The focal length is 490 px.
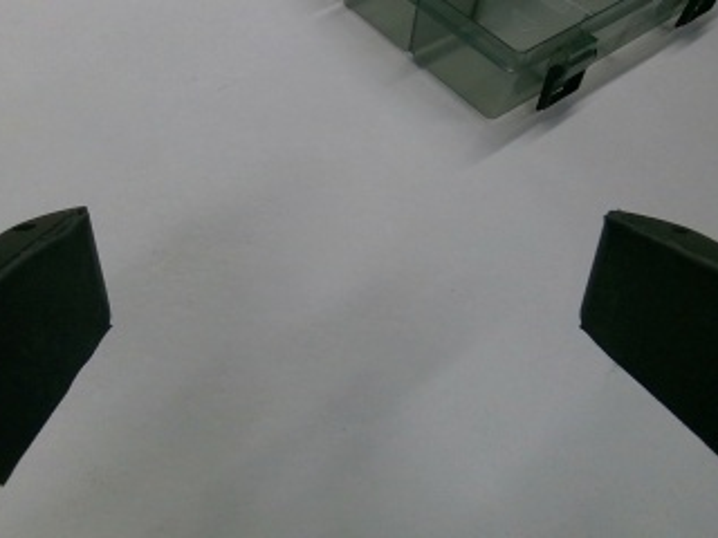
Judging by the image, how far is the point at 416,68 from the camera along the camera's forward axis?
0.893 ft

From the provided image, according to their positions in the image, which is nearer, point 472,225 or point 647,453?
point 647,453

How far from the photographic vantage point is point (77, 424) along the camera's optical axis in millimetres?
163

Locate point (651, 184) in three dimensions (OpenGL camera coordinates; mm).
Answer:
(138, 40, -242)

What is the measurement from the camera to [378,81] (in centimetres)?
26.4

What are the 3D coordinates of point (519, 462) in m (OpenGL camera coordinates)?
(0.055, -0.067, -0.173)

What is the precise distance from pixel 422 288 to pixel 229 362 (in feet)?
0.27

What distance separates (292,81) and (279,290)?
126mm

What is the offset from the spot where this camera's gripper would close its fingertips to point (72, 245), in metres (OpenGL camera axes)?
(-0.042, -0.001, 0.032)

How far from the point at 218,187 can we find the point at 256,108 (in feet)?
0.18

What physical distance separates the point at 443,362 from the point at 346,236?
0.07 m

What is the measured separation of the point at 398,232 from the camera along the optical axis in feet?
0.71

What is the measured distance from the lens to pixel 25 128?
22.8 centimetres

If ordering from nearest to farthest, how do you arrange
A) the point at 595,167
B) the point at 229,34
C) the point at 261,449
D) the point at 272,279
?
the point at 261,449
the point at 272,279
the point at 595,167
the point at 229,34

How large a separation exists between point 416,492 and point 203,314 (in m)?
0.10

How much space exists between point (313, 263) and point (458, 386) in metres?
0.08

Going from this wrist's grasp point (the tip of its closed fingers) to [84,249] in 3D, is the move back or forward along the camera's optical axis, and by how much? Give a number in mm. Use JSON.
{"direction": "back", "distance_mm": 29}

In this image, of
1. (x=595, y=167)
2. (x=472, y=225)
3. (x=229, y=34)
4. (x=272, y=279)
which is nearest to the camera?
(x=272, y=279)

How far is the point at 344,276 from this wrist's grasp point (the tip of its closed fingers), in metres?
0.10

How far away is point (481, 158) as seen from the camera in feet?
0.80

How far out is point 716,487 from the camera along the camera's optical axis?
17.7cm

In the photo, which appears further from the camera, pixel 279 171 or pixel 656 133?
pixel 656 133

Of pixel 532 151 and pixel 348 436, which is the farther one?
pixel 532 151

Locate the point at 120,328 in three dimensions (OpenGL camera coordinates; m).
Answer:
(-0.093, -0.023, -0.182)

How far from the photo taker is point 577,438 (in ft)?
0.59

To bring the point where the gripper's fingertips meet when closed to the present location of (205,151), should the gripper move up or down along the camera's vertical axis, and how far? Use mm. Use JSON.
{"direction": "up", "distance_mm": 53}

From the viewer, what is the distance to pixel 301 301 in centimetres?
19.6
